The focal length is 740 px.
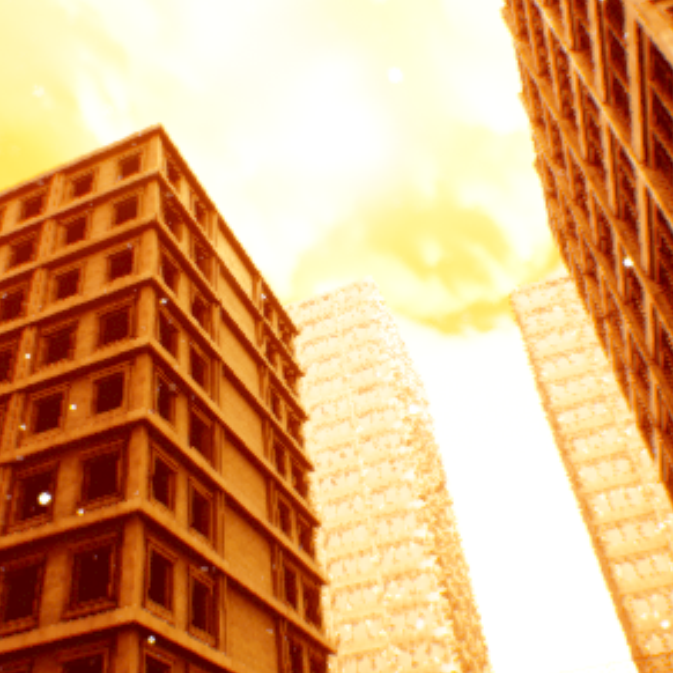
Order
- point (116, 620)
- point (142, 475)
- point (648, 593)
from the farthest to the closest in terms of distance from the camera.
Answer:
point (648, 593)
point (142, 475)
point (116, 620)

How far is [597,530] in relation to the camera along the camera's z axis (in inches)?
2540

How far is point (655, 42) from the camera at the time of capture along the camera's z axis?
16.6 meters

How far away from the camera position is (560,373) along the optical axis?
74181mm

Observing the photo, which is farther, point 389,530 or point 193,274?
point 389,530

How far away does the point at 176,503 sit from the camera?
23114 millimetres

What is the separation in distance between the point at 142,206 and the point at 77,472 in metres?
11.7

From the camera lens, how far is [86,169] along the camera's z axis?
32.2 meters

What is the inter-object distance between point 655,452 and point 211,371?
20.6m

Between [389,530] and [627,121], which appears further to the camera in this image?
[389,530]

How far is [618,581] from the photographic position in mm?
61646

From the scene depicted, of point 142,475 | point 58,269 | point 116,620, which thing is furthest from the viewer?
point 58,269

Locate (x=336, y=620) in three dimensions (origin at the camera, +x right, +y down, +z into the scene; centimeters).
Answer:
(-27, 2593, 6730)

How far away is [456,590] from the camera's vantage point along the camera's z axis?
247 ft

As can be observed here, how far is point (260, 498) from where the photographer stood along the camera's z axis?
99.0 feet

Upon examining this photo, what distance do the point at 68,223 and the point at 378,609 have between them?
160 ft

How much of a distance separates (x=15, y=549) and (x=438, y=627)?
50.2 m

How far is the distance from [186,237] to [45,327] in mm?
7383

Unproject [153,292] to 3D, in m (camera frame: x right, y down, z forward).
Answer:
(-6.66, -1.57, 26.21)

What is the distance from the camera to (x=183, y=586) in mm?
21891

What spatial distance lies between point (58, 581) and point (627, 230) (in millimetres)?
21264

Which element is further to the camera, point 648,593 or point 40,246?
point 648,593

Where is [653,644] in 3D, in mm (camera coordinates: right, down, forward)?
(24035, 23645, 58391)
